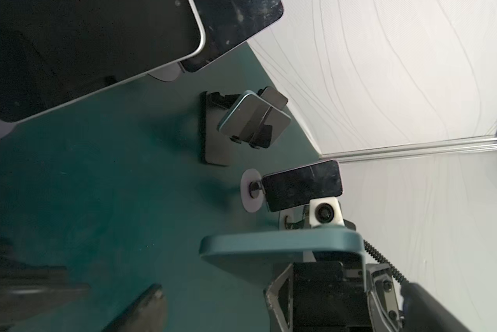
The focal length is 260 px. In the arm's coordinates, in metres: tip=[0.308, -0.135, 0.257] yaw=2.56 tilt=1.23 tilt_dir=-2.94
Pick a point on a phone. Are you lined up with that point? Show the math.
Phone: pixel (238, 2)
Where the gripper would land, going straight down: (70, 274)
Error right in the image ≈ 0.115 m
Error up in the image ≈ 0.264 m
Image right, in the arm's axes = (cos(yaw), sin(yaw)) = (cos(2.56), sin(2.56)) = (-0.836, 0.549)
Image up, in the arm's axes = (-sin(yaw), cos(yaw)) = (-0.549, -0.836)
Move = error right · image right + error up · image up = 0.115 · (-0.836, 0.549) + 0.264 · (-0.549, -0.836) = (-0.241, -0.158) m
Goal = tip + move = (0.308, -0.135) + (-0.241, -0.158) = (0.067, -0.293) m
Distance to move = √((-0.241)² + (-0.158)²) = 0.288 m
Lined up (within 0.02 m)? 0.288 ≥ 0.02, so no
